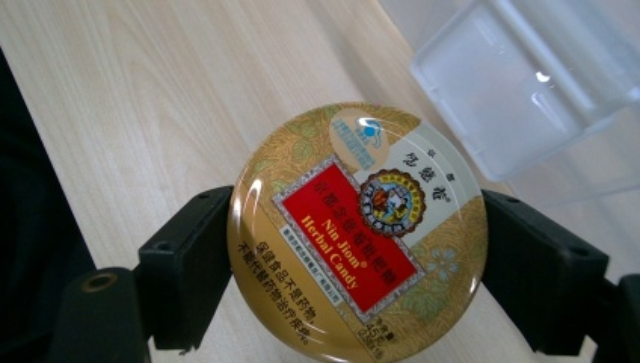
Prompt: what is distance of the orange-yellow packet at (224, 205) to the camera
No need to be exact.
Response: orange-yellow packet not found

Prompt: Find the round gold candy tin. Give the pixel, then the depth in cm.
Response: (360, 230), 7 centimetres

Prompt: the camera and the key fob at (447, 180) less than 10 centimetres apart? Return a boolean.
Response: not in this picture

